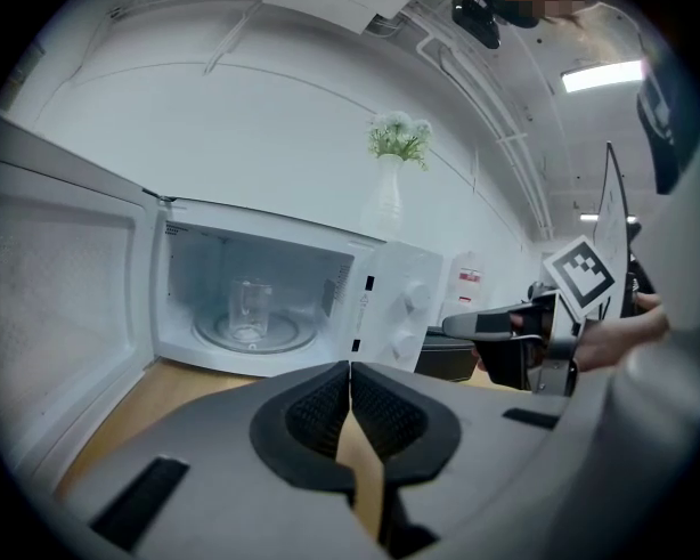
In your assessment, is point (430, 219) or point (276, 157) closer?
point (276, 157)

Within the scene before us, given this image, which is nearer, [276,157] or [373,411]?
[373,411]

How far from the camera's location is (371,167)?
1.029m

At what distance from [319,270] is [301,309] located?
12.4cm

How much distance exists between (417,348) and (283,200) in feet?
2.992

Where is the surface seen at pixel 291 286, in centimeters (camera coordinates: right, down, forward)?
(-16.5, 2.0, 46.9)

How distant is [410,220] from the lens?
1267 millimetres

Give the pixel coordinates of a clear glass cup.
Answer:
(249, 311)

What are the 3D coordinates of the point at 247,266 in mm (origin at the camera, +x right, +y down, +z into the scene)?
(-278, -37, 429)

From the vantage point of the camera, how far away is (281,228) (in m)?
0.212

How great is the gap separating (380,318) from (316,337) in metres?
0.165

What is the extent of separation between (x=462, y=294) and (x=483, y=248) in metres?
0.958

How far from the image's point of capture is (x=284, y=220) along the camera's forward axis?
0.694ft

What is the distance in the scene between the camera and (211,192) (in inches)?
25.83

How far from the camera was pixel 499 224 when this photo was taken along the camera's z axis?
2056mm

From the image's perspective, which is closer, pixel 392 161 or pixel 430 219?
pixel 392 161

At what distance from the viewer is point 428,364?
0.291m

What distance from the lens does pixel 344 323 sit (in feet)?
0.856
